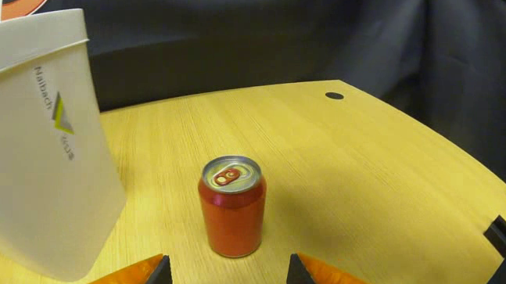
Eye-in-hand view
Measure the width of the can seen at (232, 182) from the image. I'd say 5.3 cm.
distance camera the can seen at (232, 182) I'd say 19.8 cm.
